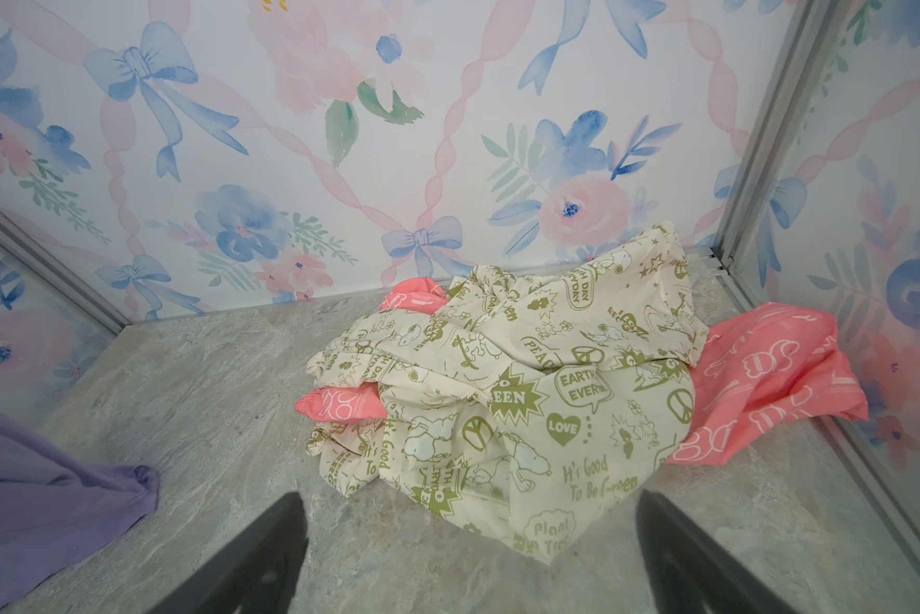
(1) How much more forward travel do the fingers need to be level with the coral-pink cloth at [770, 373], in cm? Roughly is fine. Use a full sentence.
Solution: The approach depth from the fingertips to the coral-pink cloth at [770, 373] is about 22 centimetres.
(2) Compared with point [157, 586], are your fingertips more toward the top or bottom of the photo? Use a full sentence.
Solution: The fingertips are closer to the top edge than point [157, 586].
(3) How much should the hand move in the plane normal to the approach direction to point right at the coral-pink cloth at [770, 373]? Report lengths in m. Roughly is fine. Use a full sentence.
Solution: To center the coral-pink cloth at [770, 373] on the tool axis, the gripper moves 0.31 metres right and 0.12 metres down.
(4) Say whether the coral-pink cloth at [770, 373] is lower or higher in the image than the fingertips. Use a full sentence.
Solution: The coral-pink cloth at [770, 373] is higher in the image.
